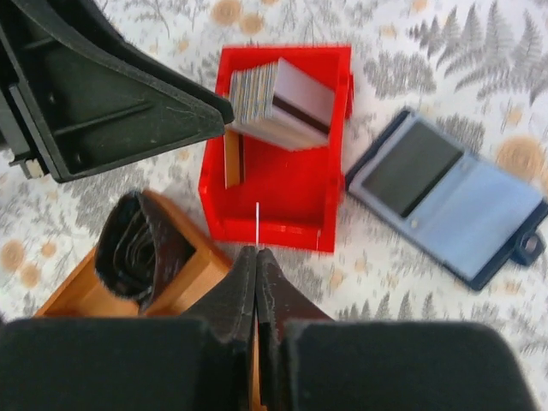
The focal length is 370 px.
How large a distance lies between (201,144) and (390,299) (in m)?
0.26

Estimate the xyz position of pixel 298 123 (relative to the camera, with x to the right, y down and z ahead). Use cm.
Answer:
(2.2, -7.6, 34.6)

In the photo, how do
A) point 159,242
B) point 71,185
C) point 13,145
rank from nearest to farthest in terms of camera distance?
1. point 13,145
2. point 159,242
3. point 71,185

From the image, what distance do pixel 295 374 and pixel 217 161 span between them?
0.31 metres

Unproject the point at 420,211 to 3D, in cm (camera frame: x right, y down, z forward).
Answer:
(13.8, 0.5, 35.4)

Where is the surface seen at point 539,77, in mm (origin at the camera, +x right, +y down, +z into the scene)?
(250, -121, 358)

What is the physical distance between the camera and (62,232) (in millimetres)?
438

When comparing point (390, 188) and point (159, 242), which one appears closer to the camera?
point (159, 242)

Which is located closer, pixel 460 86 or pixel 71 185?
pixel 460 86

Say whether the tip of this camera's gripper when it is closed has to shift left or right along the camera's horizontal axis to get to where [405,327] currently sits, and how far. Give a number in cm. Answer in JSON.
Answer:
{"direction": "right", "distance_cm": 1.8}

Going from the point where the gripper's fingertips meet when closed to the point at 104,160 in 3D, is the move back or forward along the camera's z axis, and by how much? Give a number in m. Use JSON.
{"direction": "forward", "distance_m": 0.034}

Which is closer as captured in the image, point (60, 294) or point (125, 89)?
point (125, 89)

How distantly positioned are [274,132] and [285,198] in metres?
0.07

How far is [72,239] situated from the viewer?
1.421 ft

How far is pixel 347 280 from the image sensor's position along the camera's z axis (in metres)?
0.36

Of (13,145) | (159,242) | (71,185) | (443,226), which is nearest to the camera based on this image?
(13,145)

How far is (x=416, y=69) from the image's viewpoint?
1.260ft

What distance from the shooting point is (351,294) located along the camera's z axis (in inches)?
14.03

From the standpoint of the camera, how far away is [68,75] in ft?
0.55

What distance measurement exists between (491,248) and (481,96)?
14.9cm

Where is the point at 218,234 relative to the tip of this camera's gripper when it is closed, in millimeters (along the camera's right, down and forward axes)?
(-46, 7, 198)

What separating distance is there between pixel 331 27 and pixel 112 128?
0.32 metres

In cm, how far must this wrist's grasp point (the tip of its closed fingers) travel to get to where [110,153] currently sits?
9.4

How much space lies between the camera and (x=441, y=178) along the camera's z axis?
0.35 meters

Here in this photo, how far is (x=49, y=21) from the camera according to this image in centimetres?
15.3

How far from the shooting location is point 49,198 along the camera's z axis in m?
0.45

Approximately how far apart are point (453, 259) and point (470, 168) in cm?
8.8
